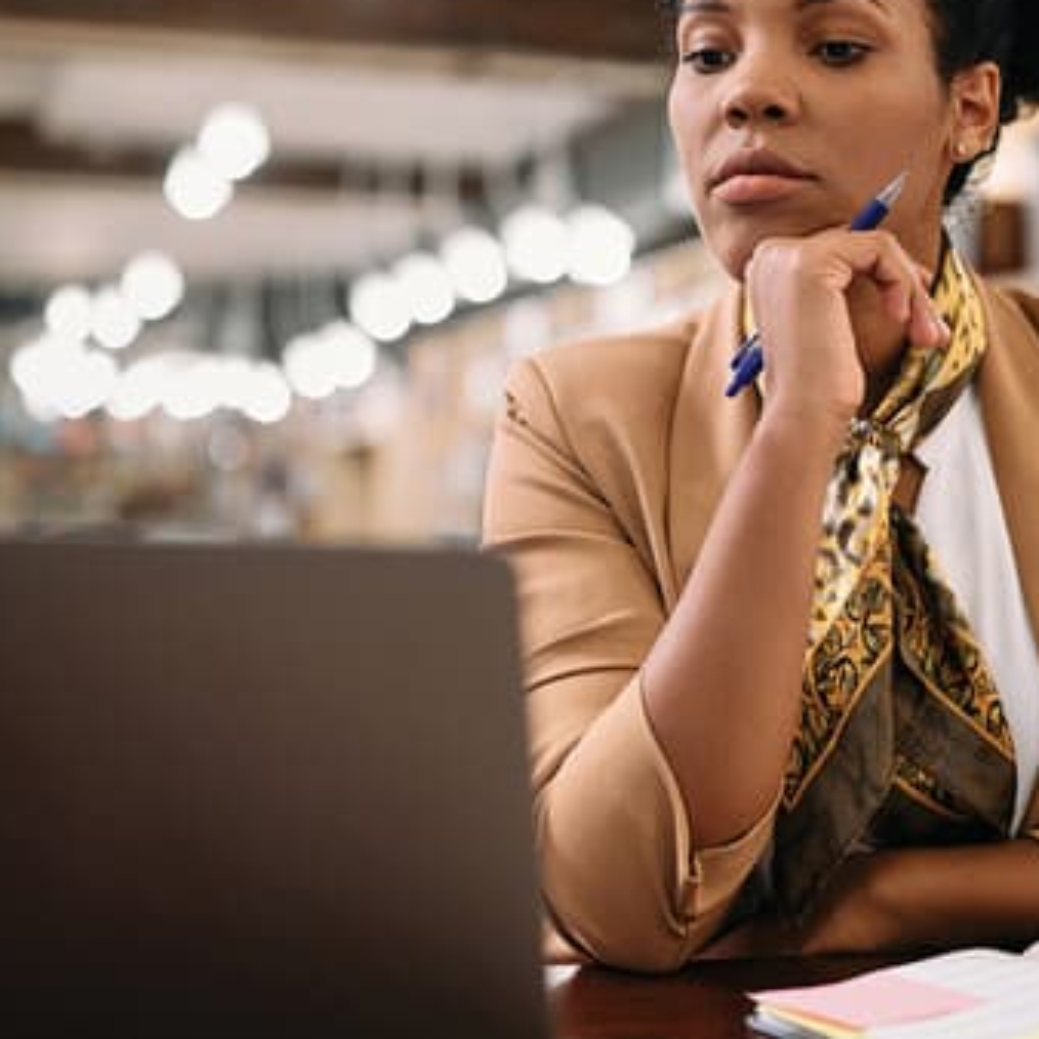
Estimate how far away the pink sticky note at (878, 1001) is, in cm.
110.6
